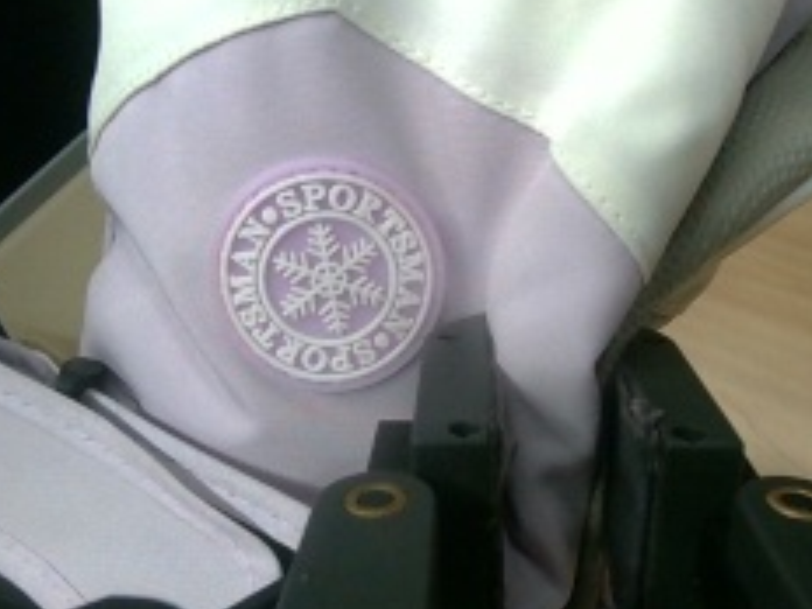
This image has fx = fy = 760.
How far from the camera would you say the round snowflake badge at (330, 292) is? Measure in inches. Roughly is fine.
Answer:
Around 4 in.
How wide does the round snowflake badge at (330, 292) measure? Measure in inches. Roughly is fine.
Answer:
Around 1 in.
